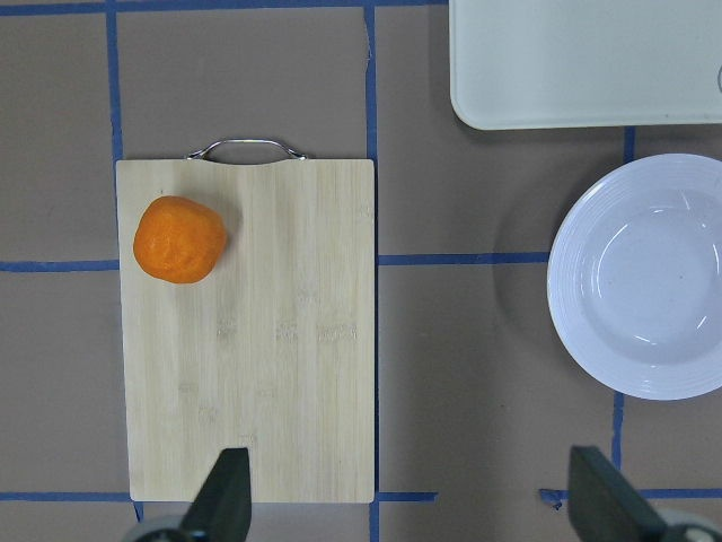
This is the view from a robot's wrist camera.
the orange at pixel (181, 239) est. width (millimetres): 71
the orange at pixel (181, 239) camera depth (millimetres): 424
